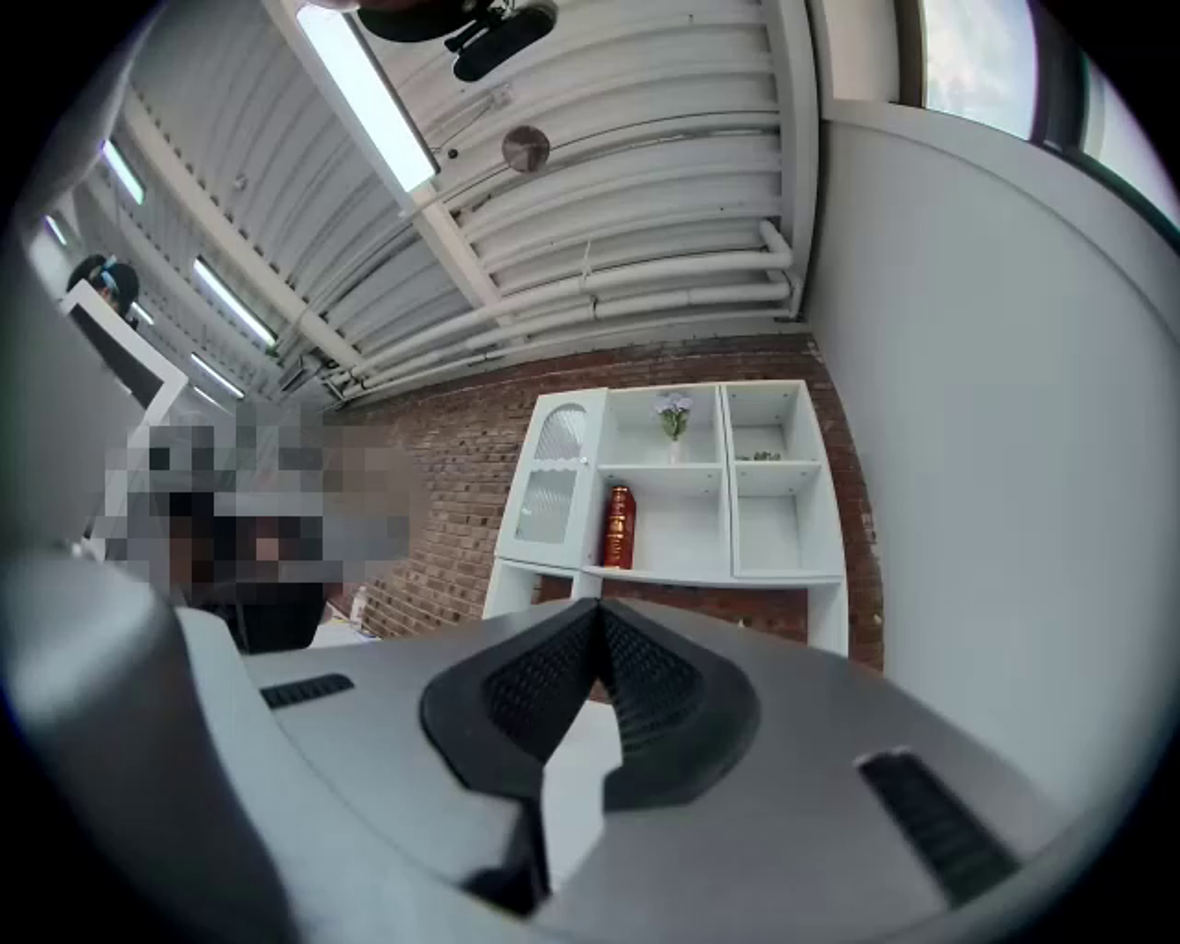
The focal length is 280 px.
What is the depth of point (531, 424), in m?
1.046
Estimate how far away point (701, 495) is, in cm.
94.2
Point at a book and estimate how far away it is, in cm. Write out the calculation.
Position in the image: (618, 524)
Edge pixels: (616, 566), (620, 485)
Apparent span = √((620 - 616)² + (566 - 485)²) = 81 px
Actual span ≈ 25.6 cm
Distance from the camera = focal length × actual span / apparent span = 280 × 25.6 / 81 = 88.5 cm
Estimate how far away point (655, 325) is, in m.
1.382
